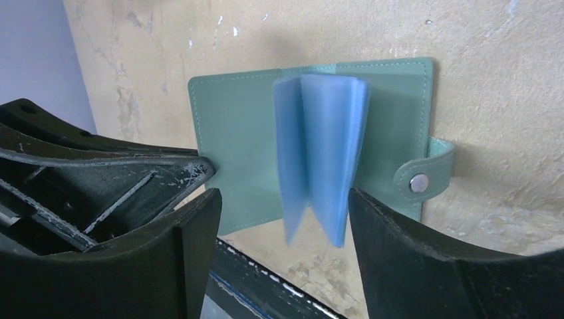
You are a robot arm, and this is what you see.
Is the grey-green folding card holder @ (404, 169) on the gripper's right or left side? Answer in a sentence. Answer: The answer is right.
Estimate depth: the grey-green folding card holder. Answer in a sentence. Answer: The grey-green folding card holder sits about 130 mm away.
